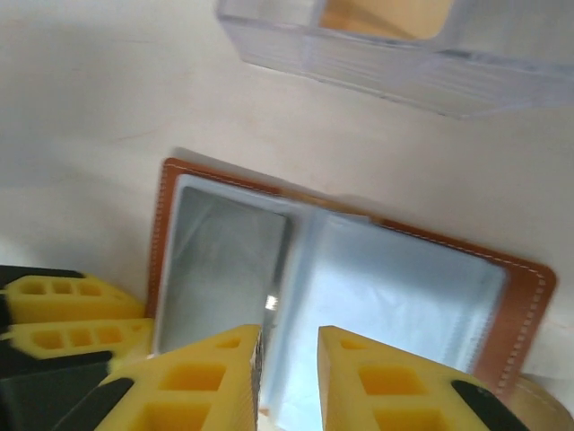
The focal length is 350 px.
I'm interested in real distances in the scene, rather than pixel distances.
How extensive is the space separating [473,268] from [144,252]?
15.1cm

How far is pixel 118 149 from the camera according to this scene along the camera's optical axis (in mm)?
180

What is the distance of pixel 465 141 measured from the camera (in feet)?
0.402

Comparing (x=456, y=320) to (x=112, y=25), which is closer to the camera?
(x=456, y=320)

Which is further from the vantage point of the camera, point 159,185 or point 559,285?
point 159,185

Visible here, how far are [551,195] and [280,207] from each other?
0.097m

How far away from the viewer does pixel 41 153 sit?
0.662 feet

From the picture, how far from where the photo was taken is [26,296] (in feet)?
0.496

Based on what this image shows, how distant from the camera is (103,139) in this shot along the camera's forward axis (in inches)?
7.21

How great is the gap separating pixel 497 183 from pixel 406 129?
3.6 centimetres

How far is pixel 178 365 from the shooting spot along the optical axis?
71 mm

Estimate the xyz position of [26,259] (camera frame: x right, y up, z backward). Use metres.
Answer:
(-0.162, -0.028, -0.218)

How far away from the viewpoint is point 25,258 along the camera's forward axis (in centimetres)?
21.9

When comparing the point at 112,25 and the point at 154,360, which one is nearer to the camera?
the point at 154,360

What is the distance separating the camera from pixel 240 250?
160 millimetres

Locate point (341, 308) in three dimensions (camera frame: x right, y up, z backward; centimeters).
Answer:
(2.3, -3.8, -14.5)

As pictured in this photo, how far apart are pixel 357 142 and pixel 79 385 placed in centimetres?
14.2
